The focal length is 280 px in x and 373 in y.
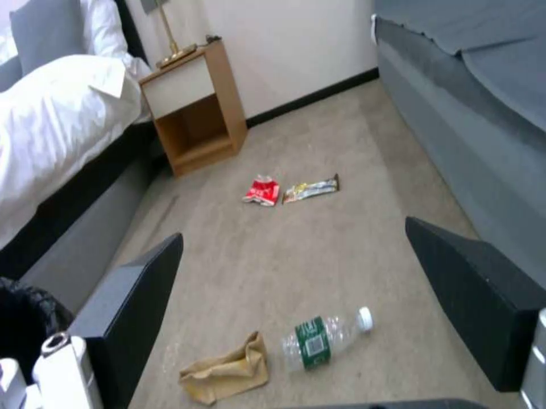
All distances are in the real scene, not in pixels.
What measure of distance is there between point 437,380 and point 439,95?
0.436 meters

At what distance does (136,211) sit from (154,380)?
963 mm

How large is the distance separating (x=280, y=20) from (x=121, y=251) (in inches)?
47.33

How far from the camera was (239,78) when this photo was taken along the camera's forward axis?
1708mm

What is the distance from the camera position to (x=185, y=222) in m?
1.186

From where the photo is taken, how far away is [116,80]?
1.198 meters

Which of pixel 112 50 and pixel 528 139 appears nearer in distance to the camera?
pixel 528 139

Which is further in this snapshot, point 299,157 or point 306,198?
point 299,157

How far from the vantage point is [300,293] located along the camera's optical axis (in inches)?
27.08

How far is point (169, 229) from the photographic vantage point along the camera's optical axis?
1.194 meters

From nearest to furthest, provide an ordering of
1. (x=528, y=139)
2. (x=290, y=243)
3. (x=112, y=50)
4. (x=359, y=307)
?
(x=528, y=139)
(x=359, y=307)
(x=290, y=243)
(x=112, y=50)

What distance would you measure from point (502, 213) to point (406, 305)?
0.682ft

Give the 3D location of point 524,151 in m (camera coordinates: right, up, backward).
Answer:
(0.324, 0.048, -0.360)

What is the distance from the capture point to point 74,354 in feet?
0.215

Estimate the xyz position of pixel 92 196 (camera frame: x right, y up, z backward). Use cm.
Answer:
(-75.1, 1.4, -116.8)

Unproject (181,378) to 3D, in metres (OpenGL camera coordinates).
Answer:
(-0.185, -0.271, -0.570)

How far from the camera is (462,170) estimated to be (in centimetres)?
58.0

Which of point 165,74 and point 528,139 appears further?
point 165,74

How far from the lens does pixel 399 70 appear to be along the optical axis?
0.917 metres

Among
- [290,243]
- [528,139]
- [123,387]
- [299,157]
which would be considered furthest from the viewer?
[299,157]

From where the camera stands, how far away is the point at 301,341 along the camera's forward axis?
517 millimetres

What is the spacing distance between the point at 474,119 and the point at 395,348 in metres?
0.332

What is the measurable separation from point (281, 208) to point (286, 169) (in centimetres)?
24.2
